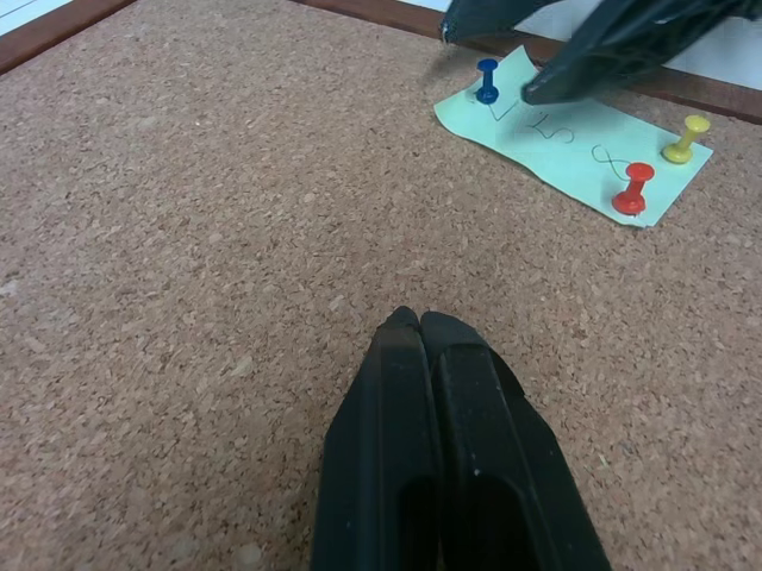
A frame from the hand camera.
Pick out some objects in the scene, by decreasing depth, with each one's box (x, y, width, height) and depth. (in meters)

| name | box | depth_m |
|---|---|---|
| blue push pin | [476, 58, 23, 47] | 0.157 |
| green paper note | [435, 48, 277, 179] | 0.146 |
| yellow push pin | [662, 115, 49, 49] | 0.142 |
| red push pin | [612, 163, 43, 54] | 0.128 |

